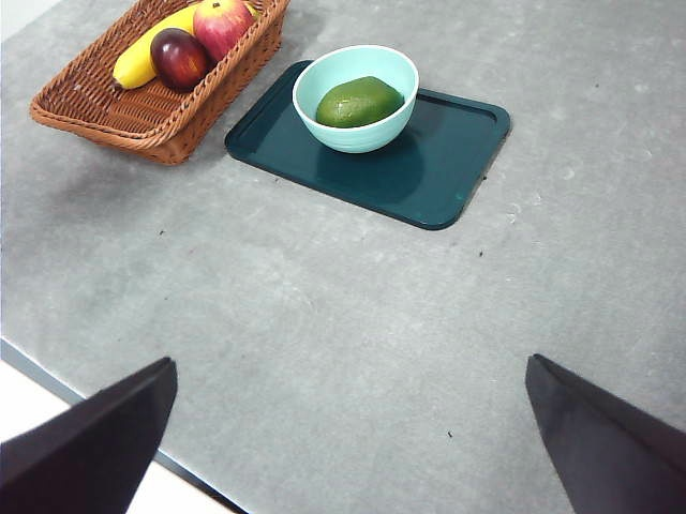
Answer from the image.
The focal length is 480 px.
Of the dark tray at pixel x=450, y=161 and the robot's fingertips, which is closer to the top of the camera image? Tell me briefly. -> The dark tray at pixel x=450, y=161 is nearer the top of the camera image than the robot's fingertips.
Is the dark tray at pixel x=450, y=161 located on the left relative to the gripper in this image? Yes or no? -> No.
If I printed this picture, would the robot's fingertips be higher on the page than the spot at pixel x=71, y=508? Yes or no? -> Yes.
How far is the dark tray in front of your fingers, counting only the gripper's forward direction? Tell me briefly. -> The dark tray is 36.3cm ahead.
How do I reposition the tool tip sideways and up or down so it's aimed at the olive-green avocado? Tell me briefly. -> 0.7cm right and 4.3cm up should do it.
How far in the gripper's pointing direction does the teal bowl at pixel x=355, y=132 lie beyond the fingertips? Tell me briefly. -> I'd say 33.8cm.
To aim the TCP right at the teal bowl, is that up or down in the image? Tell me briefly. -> Nudge it up.
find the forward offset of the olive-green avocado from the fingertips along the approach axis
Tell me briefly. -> About 37.6cm, forward only.
